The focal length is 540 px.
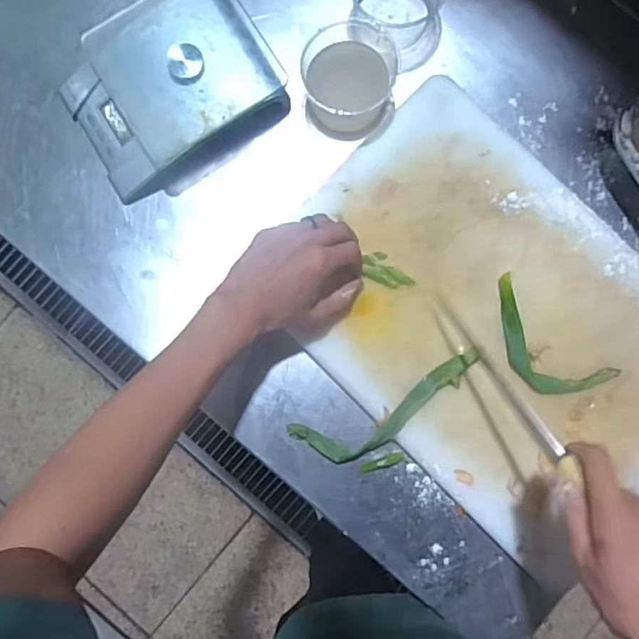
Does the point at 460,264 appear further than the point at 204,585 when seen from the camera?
No

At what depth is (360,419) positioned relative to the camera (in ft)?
1.74

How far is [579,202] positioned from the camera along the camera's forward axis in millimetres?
543

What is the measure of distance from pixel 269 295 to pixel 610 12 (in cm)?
47.5

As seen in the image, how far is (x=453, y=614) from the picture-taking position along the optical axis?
0.51 meters

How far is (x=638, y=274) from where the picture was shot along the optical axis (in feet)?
1.76

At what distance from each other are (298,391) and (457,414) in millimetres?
157

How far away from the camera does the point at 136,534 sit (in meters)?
1.32

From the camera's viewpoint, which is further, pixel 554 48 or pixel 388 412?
pixel 554 48

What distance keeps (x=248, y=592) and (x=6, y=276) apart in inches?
39.89

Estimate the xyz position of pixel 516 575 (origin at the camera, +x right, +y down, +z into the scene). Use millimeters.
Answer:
(190, 247, 513)

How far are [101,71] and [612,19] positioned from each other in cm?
52.8

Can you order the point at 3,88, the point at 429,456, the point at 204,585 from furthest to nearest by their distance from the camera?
the point at 204,585
the point at 3,88
the point at 429,456

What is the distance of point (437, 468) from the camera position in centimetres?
51.8

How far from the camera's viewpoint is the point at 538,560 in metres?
0.51

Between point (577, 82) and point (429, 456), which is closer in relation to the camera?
point (429, 456)

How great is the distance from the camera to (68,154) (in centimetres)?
56.4

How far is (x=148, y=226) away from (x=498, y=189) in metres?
0.35

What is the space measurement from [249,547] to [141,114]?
1.09 meters

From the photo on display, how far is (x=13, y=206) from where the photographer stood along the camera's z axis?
1.836 ft

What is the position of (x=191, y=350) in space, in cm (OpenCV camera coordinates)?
(-9.9, 2.5, 41.9)

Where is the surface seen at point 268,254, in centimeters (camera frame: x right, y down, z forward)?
(-4.3, -5.4, 46.2)

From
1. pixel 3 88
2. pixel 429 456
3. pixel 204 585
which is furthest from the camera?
pixel 204 585
